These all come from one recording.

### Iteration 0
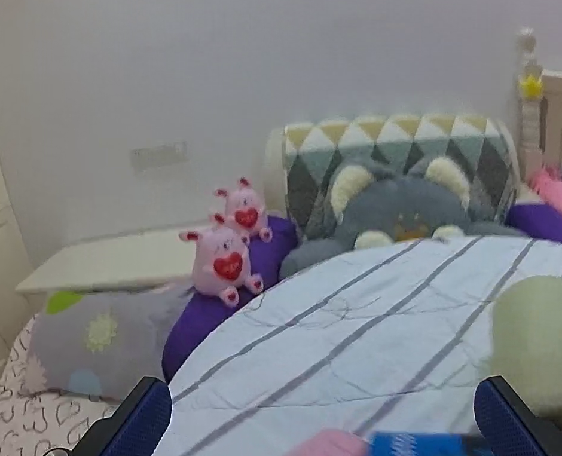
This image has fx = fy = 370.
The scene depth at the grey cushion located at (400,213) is 83.2cm.
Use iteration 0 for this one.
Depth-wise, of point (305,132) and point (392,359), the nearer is point (392,359).

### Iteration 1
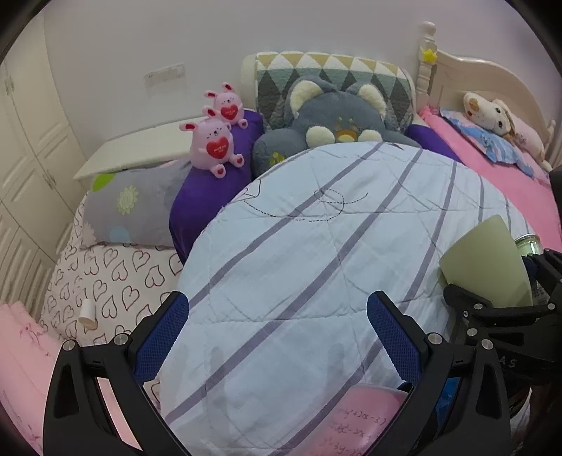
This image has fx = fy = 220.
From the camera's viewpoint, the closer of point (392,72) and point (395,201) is point (395,201).

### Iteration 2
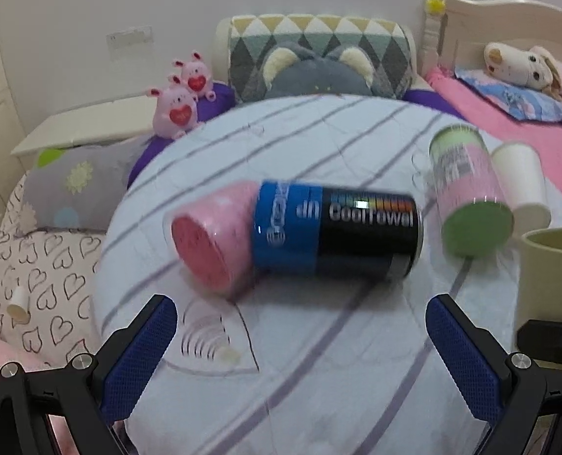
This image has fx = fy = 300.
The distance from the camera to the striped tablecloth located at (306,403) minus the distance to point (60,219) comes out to -67.7cm.
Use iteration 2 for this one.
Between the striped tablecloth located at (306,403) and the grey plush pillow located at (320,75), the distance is 88.1cm.

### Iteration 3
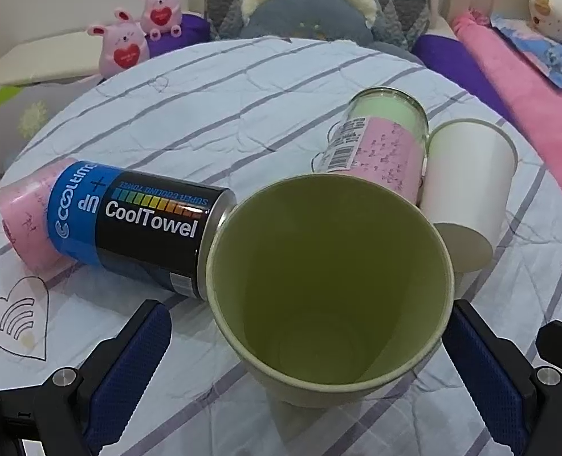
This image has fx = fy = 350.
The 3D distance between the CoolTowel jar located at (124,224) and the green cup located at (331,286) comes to 11.0cm.
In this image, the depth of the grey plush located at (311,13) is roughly 74.2cm.
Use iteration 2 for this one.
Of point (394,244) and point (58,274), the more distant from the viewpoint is point (58,274).
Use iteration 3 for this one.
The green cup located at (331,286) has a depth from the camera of 16.7cm.
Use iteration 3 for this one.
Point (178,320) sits 19.4cm from the camera.
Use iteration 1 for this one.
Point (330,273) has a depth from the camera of 16.4cm.
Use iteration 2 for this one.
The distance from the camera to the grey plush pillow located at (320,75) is 82.5cm.
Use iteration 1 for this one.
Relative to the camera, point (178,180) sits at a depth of 67.0cm.
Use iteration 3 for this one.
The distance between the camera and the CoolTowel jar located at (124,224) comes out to 16.9cm.
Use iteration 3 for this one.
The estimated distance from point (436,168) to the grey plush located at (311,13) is 72.7cm.
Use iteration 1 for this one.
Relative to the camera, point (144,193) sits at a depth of 66.9cm.
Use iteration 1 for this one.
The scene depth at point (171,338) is 8.5cm.
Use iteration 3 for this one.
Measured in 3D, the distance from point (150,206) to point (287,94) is 21.8cm.
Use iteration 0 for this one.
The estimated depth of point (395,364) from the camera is 25.2cm.
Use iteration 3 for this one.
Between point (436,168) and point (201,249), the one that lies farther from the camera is point (436,168).
